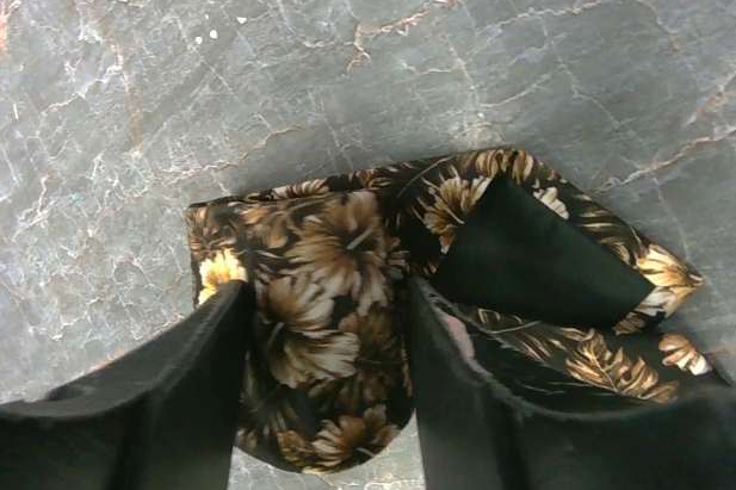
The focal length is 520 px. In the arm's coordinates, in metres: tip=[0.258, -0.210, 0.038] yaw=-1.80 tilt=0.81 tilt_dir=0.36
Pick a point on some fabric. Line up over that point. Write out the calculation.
Fabric: at (474, 221)
Where the gripper would land: (325, 292)
Gap right in the image ≈ 0.036 m
Gap up in the image ≈ 0.021 m
Image right, in the arm's axes = (cos(yaw), sin(yaw)) = (cos(-1.80), sin(-1.80)) = (-0.227, -0.974)
Image up, in the arm's axes = (-sin(yaw), cos(yaw)) = (0.974, -0.227)
Move = gap right × image right + gap up × image up = 0.036 × (-0.227, -0.974) + 0.021 × (0.974, -0.227) = (0.012, -0.040) m
Goal = tip + move = (0.258, -0.210) + (0.012, -0.040) = (0.270, -0.250) m
Length of the move = √(0.012² + (-0.040)²) = 0.042 m
Lined up already (within 0.02 m)? 0.042 ≥ 0.02, so no
